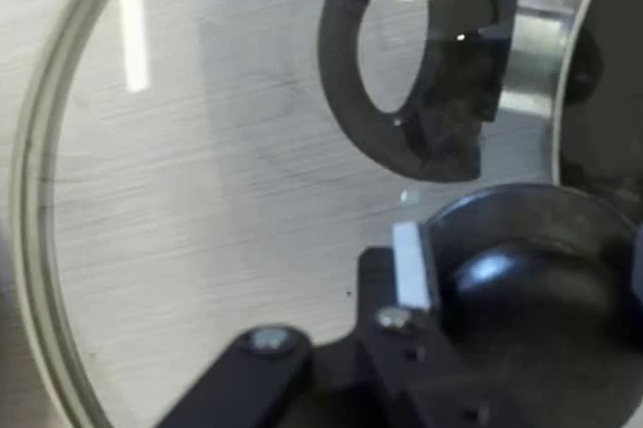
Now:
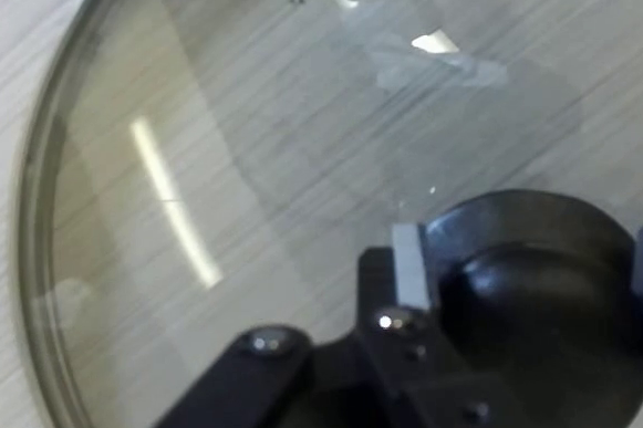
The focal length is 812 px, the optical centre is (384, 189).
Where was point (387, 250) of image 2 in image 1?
on the gripper
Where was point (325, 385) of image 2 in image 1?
on the gripper
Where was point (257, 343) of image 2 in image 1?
on the gripper
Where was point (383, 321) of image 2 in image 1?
on the gripper
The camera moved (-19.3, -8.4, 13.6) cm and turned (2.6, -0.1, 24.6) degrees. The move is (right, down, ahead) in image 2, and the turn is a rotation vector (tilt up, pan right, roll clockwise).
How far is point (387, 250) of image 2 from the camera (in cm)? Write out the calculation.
Same point in image 1: it moves with the camera, so can't triangulate
Depth by eye: about 15.9 cm
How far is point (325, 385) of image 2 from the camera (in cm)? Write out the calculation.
Same point in image 1: it moves with the camera, so can't triangulate
Depth by eye: about 11.7 cm
